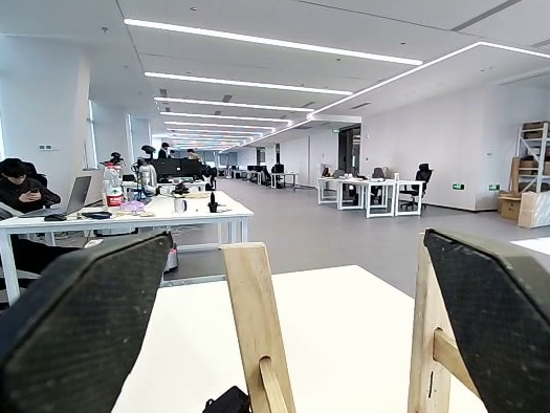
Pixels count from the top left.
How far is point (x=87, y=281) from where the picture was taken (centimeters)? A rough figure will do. 7 cm.
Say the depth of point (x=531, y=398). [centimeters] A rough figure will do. 6 cm.
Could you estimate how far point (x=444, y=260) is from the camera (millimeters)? 83 mm.
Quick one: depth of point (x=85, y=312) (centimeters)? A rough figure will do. 7 cm.
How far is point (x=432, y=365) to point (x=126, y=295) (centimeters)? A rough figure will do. 30 cm.
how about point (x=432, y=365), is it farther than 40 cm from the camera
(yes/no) No.
